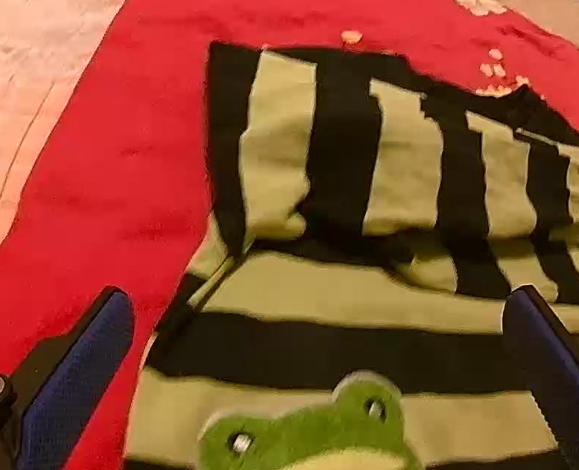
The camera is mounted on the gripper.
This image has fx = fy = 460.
Input: i need the depth for the spot at pixel (451, 45)
Tell me briefly.
Output: 0.432 metres or so.
Input: Depth difference? the spot at pixel (283, 27) vs. the spot at pixel (458, 157). Tell me briefly.
Output: It's 0.092 metres farther away.
Input: From where this photo was taken, how far away is the spot at pixel (266, 302)? Tell me briefly.
Output: It's roughly 0.246 metres from the lens.
Input: Depth check: which is nearer the camera, the spot at pixel (367, 165) or the spot at pixel (208, 316)? Tell me briefly.
Output: It's the spot at pixel (208, 316).
Input: What's the distance to the spot at pixel (214, 299) from the camera position? Tell me briefly.
Output: Close to 0.239 metres.
